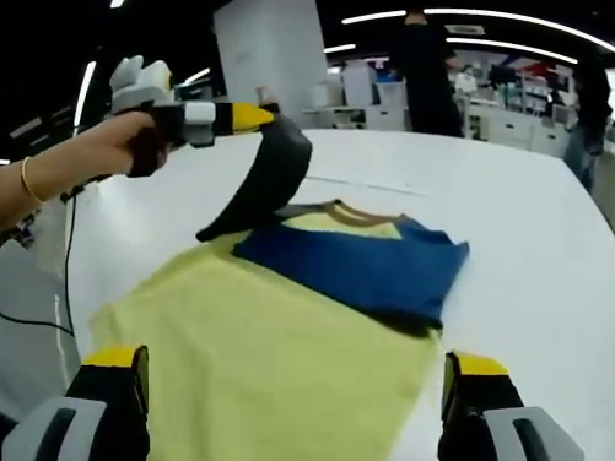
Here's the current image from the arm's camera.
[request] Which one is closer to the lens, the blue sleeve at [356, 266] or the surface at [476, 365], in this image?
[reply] the surface at [476, 365]
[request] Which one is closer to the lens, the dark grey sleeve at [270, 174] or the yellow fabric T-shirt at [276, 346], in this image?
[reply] the yellow fabric T-shirt
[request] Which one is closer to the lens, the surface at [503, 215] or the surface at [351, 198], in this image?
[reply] the surface at [503, 215]
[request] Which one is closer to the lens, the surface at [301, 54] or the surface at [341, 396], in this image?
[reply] the surface at [341, 396]
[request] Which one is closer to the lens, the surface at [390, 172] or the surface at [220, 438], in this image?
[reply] the surface at [220, 438]
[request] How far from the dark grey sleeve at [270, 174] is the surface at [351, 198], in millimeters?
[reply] 228 millimeters
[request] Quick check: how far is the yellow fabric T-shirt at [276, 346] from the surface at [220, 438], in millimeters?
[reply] 103 millimeters
